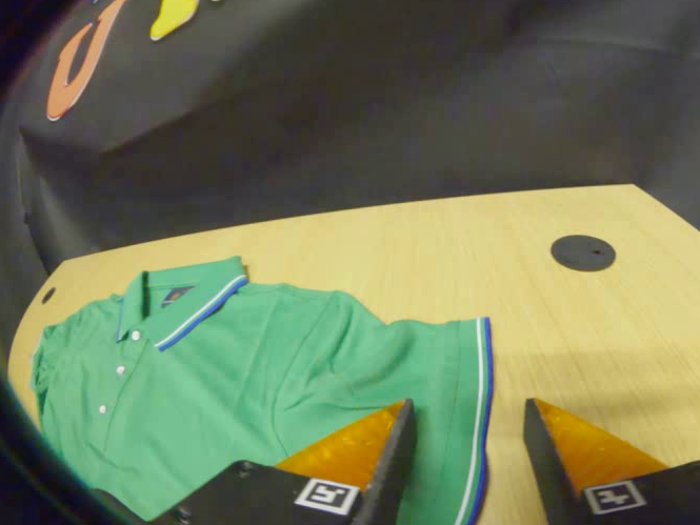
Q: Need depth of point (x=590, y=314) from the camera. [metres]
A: 0.167 m
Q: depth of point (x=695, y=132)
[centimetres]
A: 19.0 cm
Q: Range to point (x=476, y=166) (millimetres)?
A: 341 mm
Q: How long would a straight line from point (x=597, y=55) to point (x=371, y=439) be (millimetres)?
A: 392 mm
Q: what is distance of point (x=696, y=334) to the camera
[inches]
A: 4.6 in
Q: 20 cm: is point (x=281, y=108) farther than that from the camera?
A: yes
